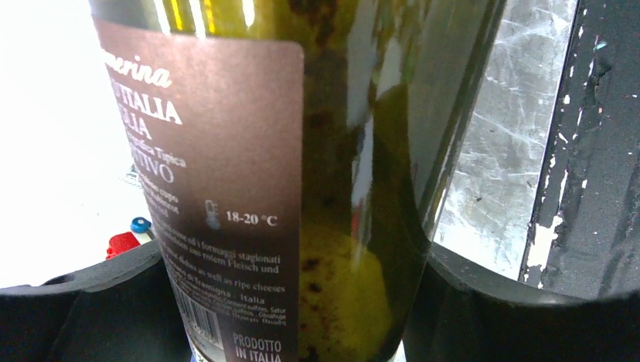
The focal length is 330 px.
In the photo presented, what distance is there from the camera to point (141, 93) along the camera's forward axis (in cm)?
4.7

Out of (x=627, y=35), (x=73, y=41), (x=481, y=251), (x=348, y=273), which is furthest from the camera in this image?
(x=73, y=41)

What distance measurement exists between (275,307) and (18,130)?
69.1cm

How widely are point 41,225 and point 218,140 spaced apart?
73.2 centimetres

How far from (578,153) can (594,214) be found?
0.127 ft

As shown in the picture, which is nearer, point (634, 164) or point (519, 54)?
point (634, 164)

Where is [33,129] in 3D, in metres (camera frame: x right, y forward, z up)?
(-0.483, 0.553, 0.087)

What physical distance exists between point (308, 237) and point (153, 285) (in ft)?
0.17

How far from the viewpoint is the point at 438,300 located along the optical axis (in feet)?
0.30

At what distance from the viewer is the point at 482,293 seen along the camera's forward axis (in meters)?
0.07

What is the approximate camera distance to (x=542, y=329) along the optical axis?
5.1cm

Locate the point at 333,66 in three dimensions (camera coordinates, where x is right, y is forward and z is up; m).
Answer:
(0.002, 0.043, 0.015)

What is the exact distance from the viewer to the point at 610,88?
19.0 centimetres

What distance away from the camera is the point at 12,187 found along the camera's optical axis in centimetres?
54.6

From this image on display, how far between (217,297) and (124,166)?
1.992ft

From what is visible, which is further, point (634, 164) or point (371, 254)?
point (634, 164)

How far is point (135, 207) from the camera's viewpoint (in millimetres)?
575

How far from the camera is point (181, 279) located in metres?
0.07

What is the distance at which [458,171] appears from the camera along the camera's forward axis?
0.25 meters

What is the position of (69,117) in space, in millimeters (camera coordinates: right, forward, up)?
(-450, 591, 114)

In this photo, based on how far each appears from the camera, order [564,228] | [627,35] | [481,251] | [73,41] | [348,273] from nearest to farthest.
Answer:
[348,273], [627,35], [564,228], [481,251], [73,41]

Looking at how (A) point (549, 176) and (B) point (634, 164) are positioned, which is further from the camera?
(A) point (549, 176)

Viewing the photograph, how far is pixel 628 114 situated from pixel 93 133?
2.453 feet
